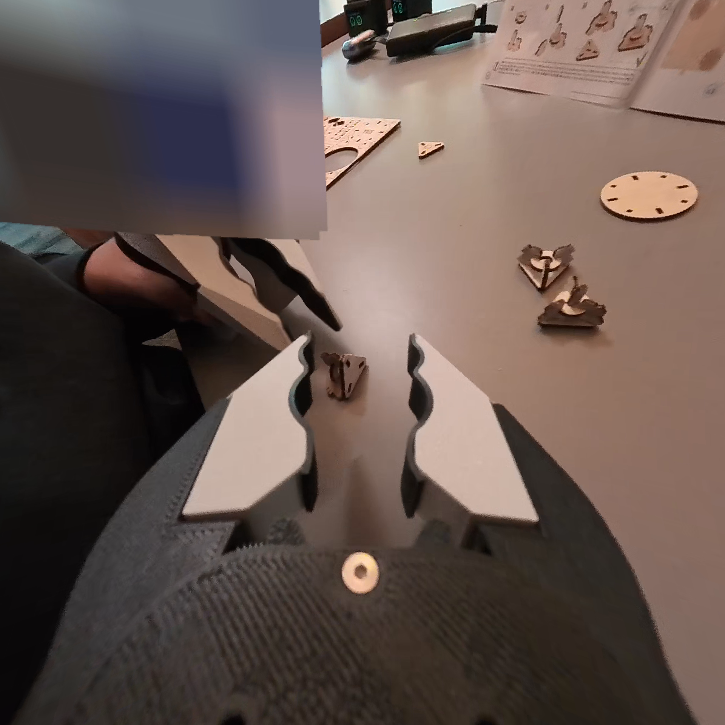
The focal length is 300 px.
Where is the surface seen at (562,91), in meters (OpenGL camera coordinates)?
(0.203, 0.275, -0.308)

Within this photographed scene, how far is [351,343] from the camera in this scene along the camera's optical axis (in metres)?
0.216

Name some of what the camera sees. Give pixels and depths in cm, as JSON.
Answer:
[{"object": "flat wooden triangle", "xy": [430, 148], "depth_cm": 32.0}]

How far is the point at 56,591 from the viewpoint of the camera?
5.05 inches

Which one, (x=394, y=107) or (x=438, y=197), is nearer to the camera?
(x=438, y=197)

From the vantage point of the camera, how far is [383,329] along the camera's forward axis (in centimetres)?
21.5

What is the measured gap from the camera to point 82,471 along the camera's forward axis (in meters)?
0.157

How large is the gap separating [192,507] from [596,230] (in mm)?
277

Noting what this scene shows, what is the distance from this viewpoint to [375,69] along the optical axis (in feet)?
1.626

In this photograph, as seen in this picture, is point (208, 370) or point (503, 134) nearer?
point (208, 370)

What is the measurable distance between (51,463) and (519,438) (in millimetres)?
209

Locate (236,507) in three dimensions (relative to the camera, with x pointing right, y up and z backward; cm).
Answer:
(-2.6, -3.0, -6.3)

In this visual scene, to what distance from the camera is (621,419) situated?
148 millimetres

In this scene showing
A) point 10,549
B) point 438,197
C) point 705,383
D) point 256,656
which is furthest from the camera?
point 438,197

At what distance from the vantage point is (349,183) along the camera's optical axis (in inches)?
13.05

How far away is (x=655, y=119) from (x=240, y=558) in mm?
411

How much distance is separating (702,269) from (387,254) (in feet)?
0.643

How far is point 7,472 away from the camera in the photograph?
0.136 metres
